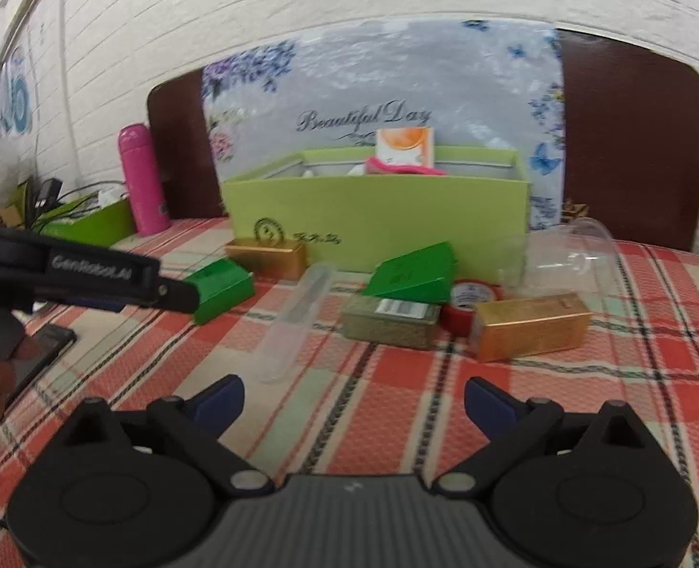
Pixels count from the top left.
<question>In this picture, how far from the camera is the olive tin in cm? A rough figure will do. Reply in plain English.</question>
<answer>Roughly 22 centimeters from the viewpoint.</answer>
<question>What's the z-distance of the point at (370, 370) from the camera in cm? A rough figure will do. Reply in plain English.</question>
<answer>About 21 centimeters.</answer>
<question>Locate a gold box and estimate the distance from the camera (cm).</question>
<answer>(268, 255), 32 centimeters</answer>
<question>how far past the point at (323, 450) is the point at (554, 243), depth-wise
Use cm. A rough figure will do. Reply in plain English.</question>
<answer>Depth difference is 6 centimeters.</answer>
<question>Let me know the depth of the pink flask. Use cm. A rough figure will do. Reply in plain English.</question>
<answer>50 centimeters or so.</answer>
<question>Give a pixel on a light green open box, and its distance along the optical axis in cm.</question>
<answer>(375, 217), 28 centimeters</answer>
